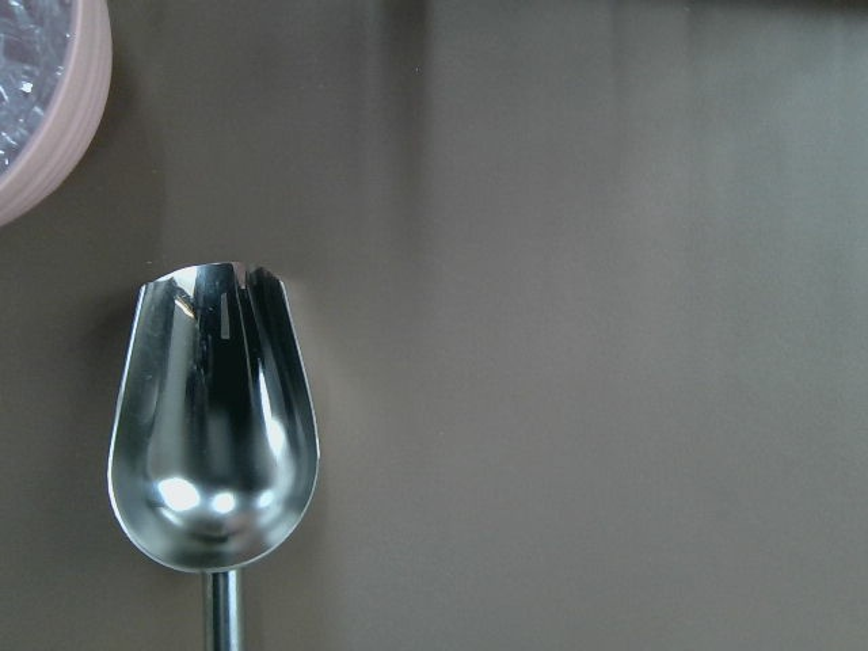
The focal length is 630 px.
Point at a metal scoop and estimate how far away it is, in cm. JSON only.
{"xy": [219, 421], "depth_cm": 30.8}
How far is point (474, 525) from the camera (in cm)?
34.1
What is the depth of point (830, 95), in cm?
34.8
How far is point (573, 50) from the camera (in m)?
0.338
